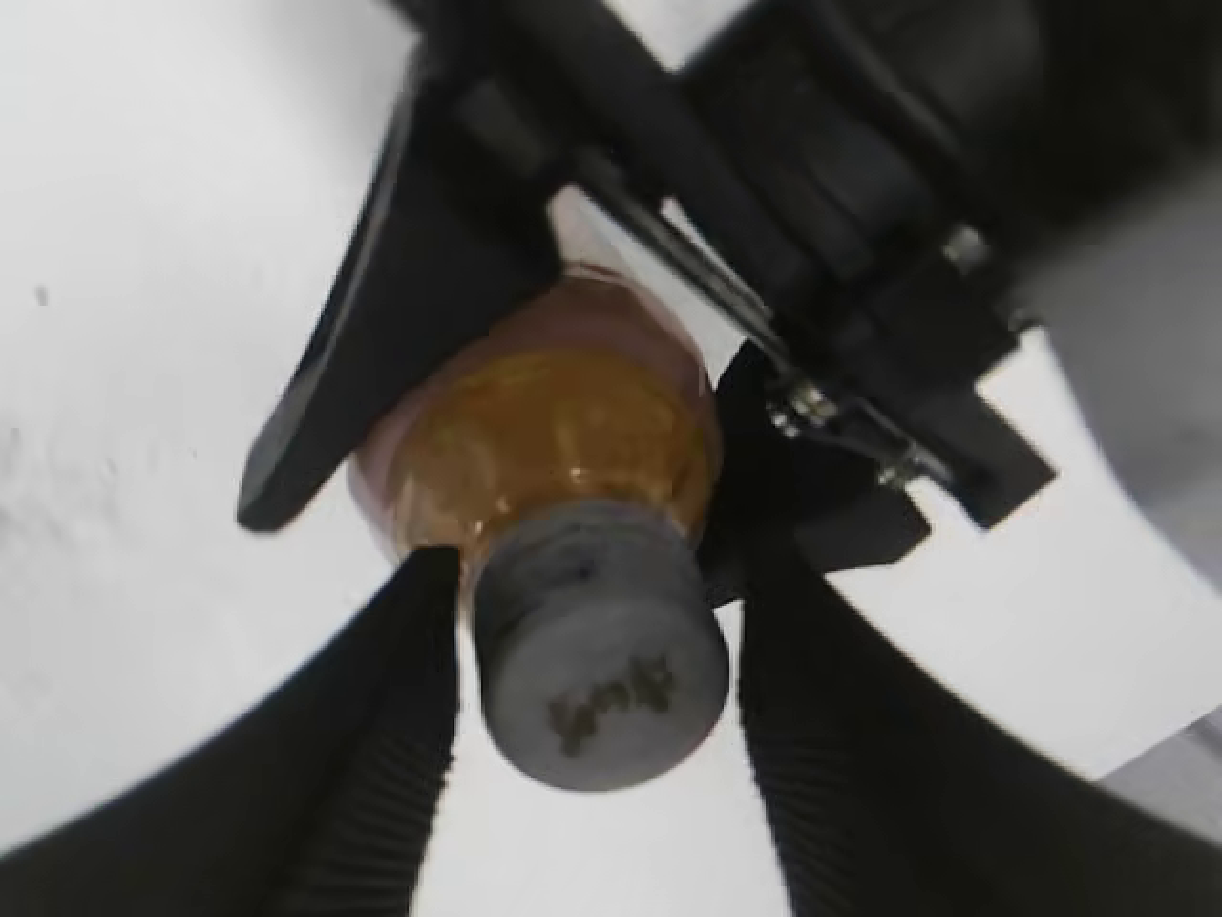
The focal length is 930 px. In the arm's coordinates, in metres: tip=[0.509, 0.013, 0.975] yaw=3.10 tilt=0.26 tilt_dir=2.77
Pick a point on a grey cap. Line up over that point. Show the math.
Grey cap: at (602, 679)
Where the gripper would land: (606, 619)
Offset right in the picture ≈ -0.004 m
Offset up in the picture ≈ 0.007 m (measured in the arm's xy plane; from this camera angle, the point appears below the landing spot)
Picture right, in the arm's axes = (cos(yaw), sin(yaw)) = (cos(3.10), sin(3.10)) = (-0.999, 0.042)
Picture up, in the arm's axes = (-sin(yaw), cos(yaw)) = (-0.042, -0.999)
Move = offset right · picture right + offset up · picture up = -0.004 · (-0.999, 0.042) + 0.007 · (-0.042, -0.999) = (0.004, -0.007) m
Target = tip + move = (0.509, 0.013) + (0.004, -0.007) = (0.513, 0.006) m
Distance to move = √(0.004² + (-0.007)²) = 0.008 m
Already lined up (within 0.02 m)? 0.008 < 0.02, so yes
